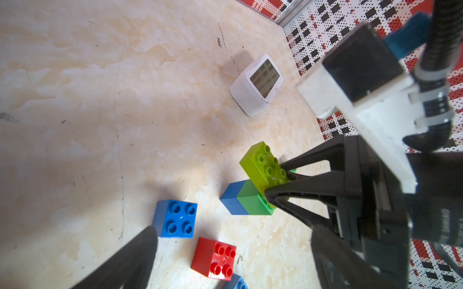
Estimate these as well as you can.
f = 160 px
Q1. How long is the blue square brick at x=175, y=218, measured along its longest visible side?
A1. 44 mm

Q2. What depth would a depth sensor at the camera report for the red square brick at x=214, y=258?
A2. 173 mm

